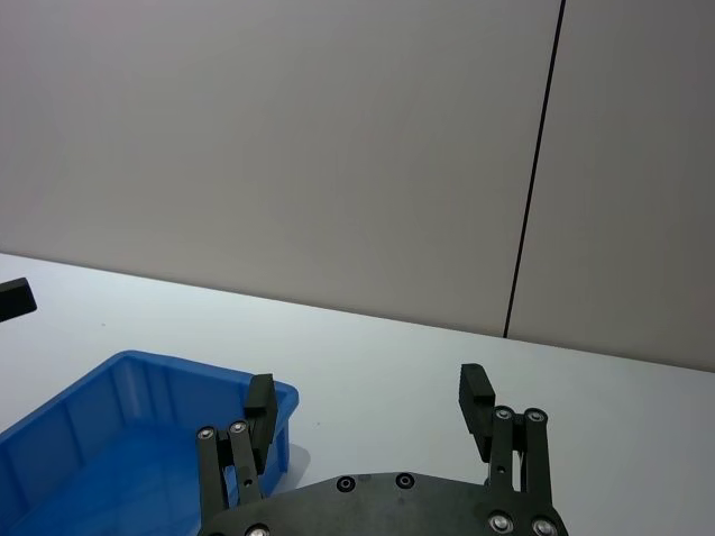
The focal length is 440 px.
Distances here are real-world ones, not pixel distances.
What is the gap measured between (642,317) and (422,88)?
1.204 feet

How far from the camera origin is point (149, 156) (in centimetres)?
63.1

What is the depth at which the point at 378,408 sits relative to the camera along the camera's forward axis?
0.45 metres

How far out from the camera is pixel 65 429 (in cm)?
34.3

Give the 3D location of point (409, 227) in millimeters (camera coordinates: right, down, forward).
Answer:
(65, -51, 559)

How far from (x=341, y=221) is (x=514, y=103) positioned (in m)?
0.25

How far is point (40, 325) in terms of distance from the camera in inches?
22.70

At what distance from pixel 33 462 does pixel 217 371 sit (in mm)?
142

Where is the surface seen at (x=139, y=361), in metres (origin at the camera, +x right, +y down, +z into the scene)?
(-0.194, 0.083, 0.392)

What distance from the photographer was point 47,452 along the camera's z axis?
13.00 inches

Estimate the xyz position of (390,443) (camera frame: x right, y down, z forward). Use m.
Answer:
(0.030, 0.161, 0.405)

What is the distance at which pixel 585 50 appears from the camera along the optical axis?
435 mm

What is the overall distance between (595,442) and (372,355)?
0.802 ft

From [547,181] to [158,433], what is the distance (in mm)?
473

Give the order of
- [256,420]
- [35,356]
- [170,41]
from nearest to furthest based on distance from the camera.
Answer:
1. [256,420]
2. [35,356]
3. [170,41]

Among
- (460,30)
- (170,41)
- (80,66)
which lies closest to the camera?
(460,30)

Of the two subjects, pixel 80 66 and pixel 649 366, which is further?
pixel 80 66

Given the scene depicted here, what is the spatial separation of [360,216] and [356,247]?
44 mm

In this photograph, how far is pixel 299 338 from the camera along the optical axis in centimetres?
56.1

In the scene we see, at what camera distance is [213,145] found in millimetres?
597

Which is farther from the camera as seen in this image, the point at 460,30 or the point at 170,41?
the point at 170,41

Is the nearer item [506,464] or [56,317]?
[506,464]

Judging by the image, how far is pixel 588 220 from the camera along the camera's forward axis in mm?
492
